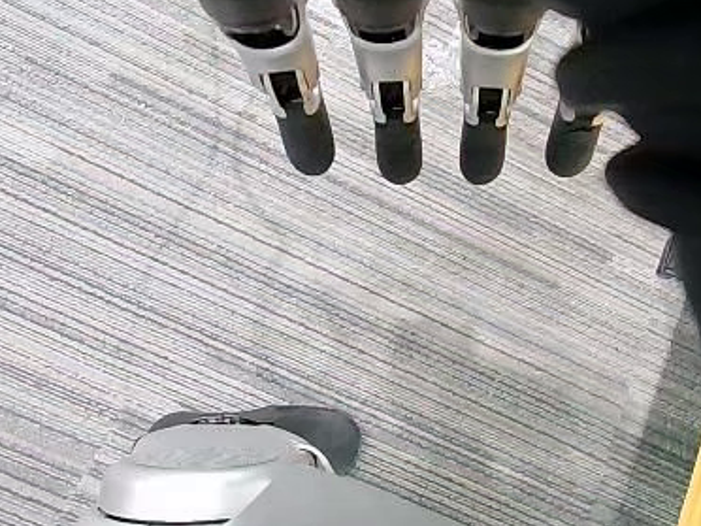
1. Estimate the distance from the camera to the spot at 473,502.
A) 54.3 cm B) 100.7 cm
A
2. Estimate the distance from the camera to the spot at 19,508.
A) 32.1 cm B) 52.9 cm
B
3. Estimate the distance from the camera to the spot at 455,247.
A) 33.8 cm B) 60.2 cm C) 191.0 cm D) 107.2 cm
B
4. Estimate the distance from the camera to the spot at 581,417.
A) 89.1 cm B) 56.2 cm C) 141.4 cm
B
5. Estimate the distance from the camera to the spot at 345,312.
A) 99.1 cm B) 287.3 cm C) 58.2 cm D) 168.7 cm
C
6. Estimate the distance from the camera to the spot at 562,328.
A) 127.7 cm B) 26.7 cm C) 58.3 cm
C
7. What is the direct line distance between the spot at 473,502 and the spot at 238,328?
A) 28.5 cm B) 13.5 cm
A
